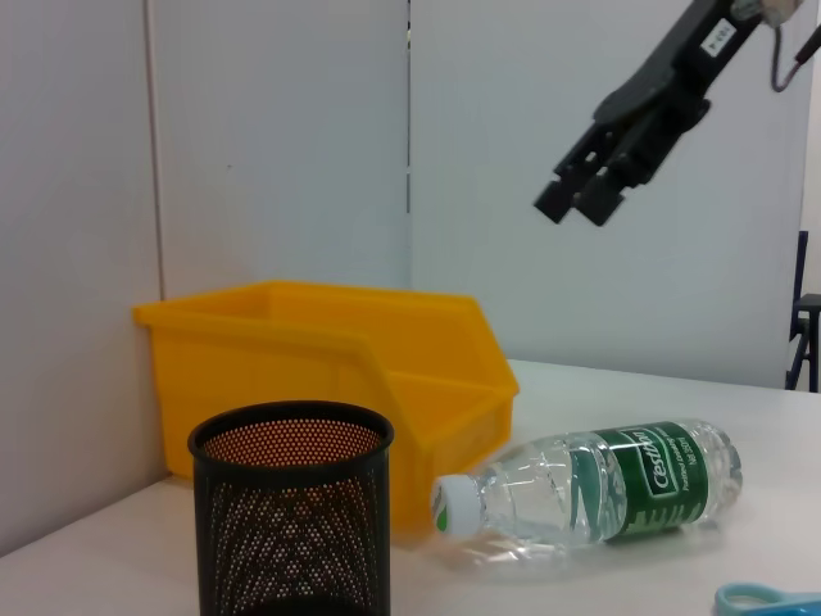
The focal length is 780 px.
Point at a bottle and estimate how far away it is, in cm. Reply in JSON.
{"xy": [577, 488], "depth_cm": 42.1}
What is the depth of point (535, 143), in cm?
83.3
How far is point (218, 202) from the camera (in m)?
0.588
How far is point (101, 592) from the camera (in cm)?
40.1
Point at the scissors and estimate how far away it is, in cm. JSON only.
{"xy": [751, 597], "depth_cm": 38.4}
